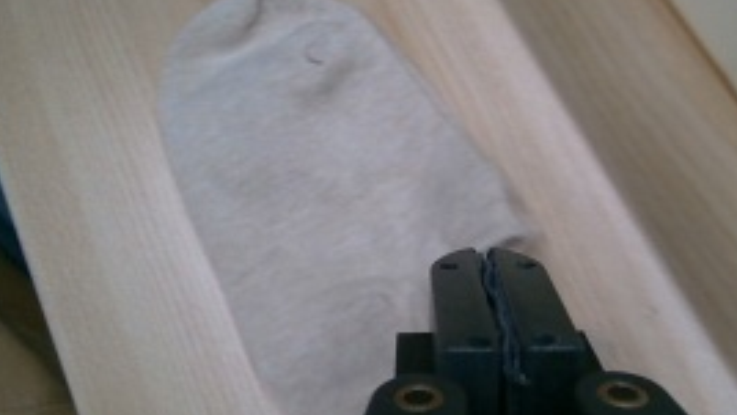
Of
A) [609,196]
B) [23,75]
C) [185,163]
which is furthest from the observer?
[23,75]

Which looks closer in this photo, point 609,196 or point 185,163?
point 609,196

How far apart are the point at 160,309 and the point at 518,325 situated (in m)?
0.14

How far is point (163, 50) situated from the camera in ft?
0.69

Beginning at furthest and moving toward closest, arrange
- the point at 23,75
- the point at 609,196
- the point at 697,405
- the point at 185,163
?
1. the point at 23,75
2. the point at 185,163
3. the point at 609,196
4. the point at 697,405

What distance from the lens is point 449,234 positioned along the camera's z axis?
173 millimetres

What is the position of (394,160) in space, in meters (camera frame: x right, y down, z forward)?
(0.008, -0.014, 0.183)

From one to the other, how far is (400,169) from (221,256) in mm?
60

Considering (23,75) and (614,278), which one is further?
(23,75)

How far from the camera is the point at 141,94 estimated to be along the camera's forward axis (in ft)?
0.68

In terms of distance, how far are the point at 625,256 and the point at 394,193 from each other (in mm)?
69

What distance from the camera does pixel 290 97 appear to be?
0.641 ft

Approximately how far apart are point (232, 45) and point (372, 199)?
7.2cm

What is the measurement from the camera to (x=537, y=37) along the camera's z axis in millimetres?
186

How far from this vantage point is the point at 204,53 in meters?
0.21

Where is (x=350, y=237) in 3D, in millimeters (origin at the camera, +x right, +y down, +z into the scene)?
(-5, 9, 178)

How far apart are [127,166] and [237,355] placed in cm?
7.2

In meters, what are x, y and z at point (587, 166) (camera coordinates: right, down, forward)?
(0.064, -0.012, 0.171)

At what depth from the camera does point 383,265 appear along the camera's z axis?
174 mm

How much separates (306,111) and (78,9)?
0.09 meters

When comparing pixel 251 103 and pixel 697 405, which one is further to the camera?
pixel 251 103

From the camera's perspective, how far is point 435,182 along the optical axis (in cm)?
17.8

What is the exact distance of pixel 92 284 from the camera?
19.0cm
